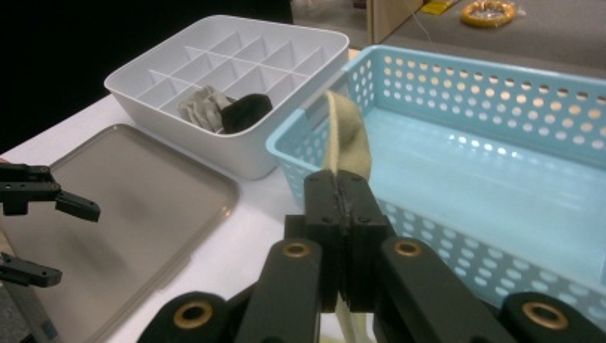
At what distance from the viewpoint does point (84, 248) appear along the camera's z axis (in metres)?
0.367

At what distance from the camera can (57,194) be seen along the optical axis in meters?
0.308

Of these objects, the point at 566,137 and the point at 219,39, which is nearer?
the point at 566,137

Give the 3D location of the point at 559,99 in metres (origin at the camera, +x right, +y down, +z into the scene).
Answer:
(0.245, -0.069, 0.309)

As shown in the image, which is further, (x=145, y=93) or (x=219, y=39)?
(x=219, y=39)

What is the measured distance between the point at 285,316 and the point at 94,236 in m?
0.408

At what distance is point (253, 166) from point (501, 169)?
26.6cm

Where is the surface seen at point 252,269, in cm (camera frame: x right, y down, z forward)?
(-4.9, 9.5, 31.3)

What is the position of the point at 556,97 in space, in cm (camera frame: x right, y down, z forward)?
(24.3, -7.1, 31.0)

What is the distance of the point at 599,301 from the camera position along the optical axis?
7.27 inches

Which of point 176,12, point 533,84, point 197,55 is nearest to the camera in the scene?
point 533,84

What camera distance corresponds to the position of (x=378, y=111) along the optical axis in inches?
17.17

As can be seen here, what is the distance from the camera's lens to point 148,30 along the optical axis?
1144 millimetres

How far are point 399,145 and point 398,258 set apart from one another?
0.338 metres

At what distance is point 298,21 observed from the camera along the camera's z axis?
2.299 metres

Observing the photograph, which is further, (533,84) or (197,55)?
(197,55)

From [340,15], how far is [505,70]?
2.155m

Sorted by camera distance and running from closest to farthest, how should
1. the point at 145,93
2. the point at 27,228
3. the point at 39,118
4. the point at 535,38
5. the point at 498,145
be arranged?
the point at 498,145, the point at 27,228, the point at 145,93, the point at 39,118, the point at 535,38

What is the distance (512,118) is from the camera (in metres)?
0.347

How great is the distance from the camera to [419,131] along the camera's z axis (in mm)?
397

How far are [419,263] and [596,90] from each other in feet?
1.112

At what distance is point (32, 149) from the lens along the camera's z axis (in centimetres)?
52.8

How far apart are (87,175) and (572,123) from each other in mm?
591
